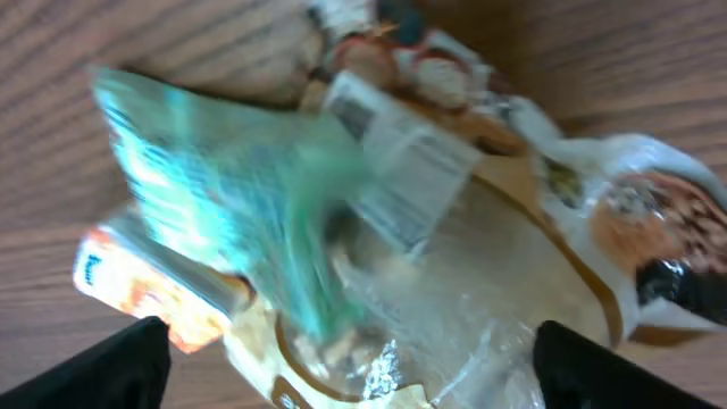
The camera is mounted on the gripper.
The gap between the jaw tips and the teal plastic packet at x=228, y=205 is about 7.1 centimetres.
